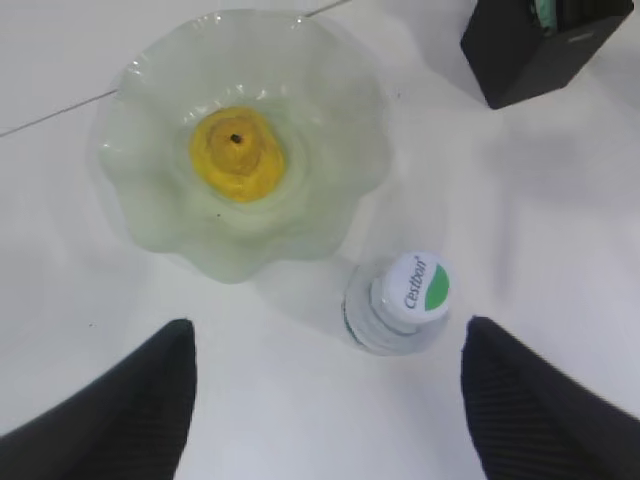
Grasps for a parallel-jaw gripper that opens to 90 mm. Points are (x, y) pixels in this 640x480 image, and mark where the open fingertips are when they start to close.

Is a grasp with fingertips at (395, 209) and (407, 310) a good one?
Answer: No

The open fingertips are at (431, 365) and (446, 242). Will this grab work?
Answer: Yes

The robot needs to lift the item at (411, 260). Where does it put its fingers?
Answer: [[369, 249], [428, 350]]

